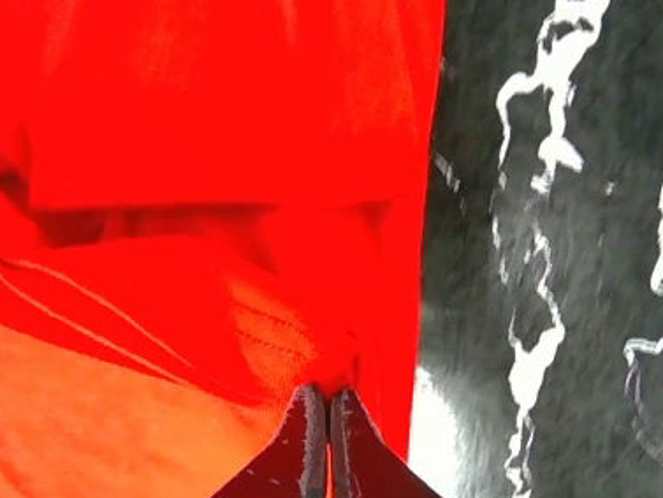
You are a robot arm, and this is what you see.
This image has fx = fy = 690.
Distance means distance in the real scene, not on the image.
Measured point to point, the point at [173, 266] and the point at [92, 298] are 2.5 cm apart.
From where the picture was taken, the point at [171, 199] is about 20.7 cm away.
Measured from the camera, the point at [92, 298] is 19.7 cm away.
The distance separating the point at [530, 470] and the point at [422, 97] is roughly 13.0 cm.
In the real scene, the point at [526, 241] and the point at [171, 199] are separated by 11.0 cm, point to point.
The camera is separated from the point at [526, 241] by 21.7 cm.
